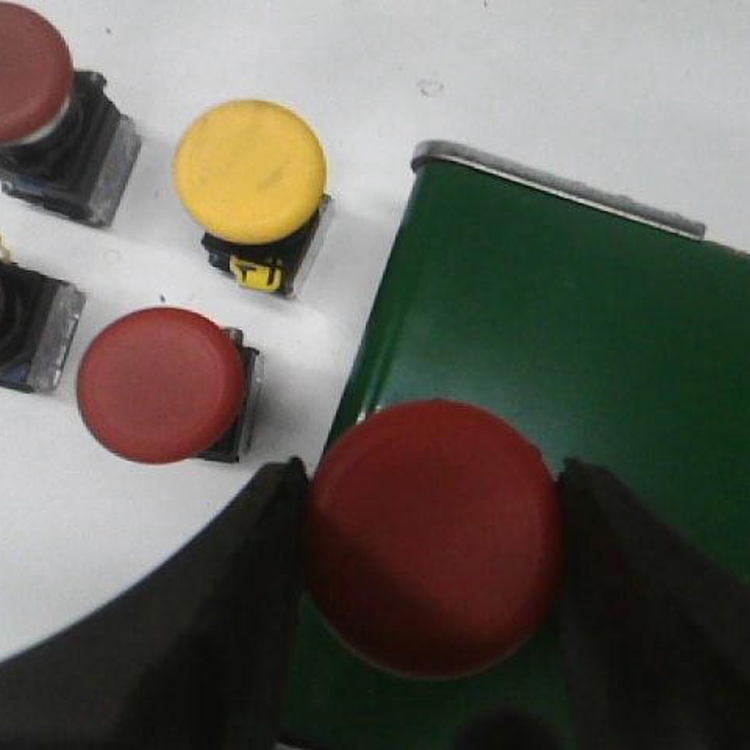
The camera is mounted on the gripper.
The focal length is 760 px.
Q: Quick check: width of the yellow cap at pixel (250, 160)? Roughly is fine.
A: 4 centimetres.
